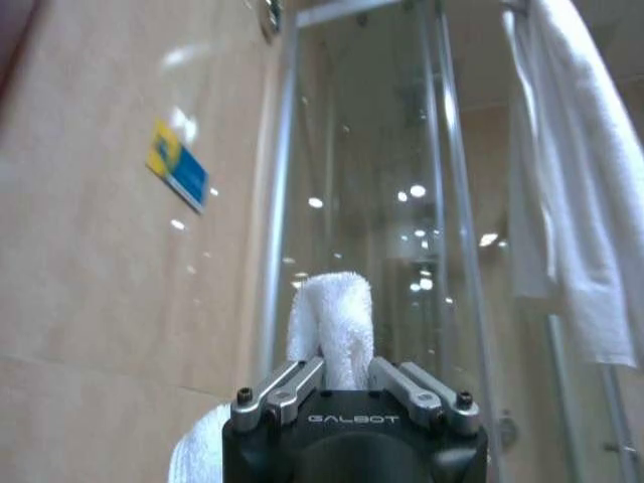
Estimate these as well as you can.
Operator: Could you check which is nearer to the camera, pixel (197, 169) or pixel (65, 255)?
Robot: Pixel (65, 255)
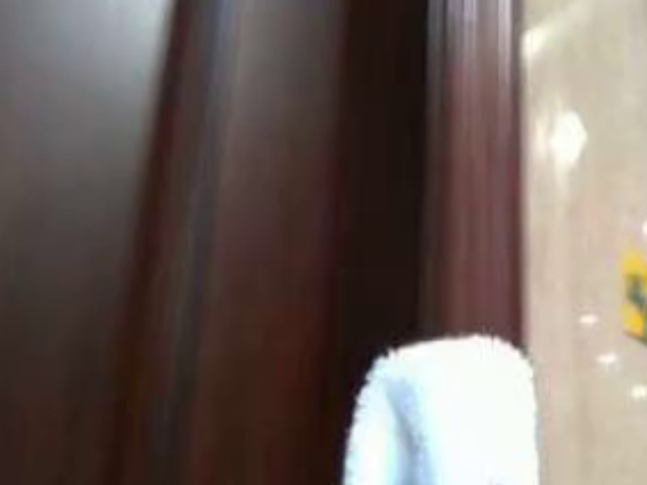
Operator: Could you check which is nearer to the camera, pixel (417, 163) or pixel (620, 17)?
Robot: Pixel (417, 163)
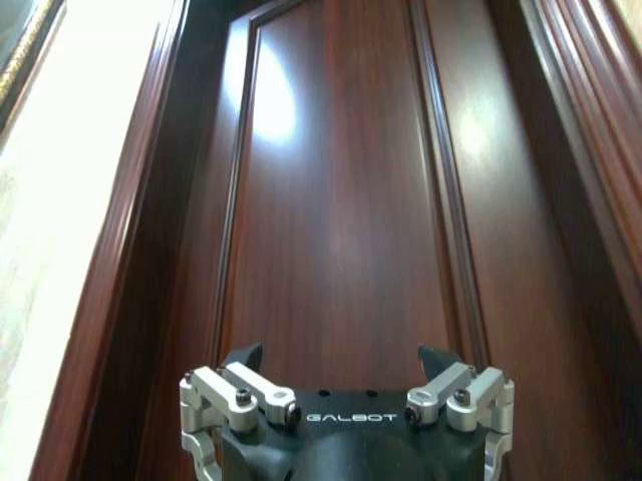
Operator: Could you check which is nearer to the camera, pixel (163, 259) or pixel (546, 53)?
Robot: Pixel (546, 53)
